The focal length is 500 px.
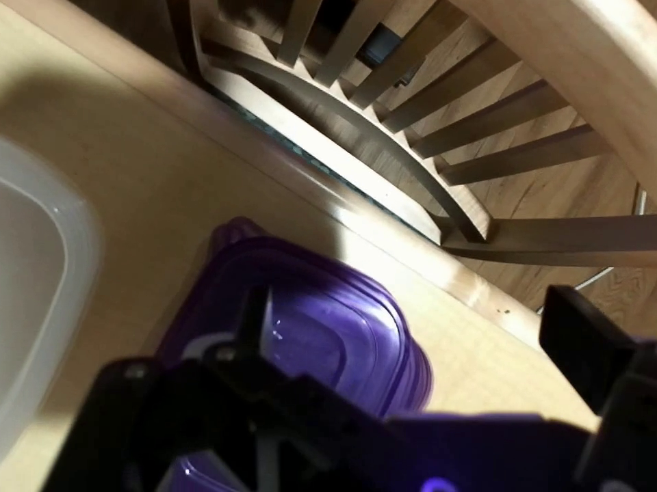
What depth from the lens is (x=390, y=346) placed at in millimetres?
353

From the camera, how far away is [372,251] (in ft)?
1.247

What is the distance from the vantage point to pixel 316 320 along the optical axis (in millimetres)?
345

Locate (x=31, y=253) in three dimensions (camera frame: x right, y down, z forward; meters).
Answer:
(-0.207, 0.005, 0.342)

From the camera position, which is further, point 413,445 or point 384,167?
point 384,167

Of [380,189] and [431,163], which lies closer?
[431,163]

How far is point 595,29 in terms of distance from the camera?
0.274 metres

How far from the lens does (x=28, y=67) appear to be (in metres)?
0.328

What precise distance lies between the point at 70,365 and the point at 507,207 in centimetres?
105.9

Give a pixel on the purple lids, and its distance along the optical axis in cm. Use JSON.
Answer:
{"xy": [341, 322], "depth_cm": 34.7}

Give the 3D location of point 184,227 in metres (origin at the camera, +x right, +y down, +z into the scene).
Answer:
(-0.104, -0.014, 0.358)

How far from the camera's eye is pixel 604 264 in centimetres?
44.9

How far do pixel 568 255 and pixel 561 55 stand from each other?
8.99 inches

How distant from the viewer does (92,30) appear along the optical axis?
0.331 metres

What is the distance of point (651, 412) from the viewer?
0.090m

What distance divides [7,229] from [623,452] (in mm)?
370

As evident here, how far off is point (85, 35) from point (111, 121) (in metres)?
0.057

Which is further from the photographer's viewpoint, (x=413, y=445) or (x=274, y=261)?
(x=274, y=261)
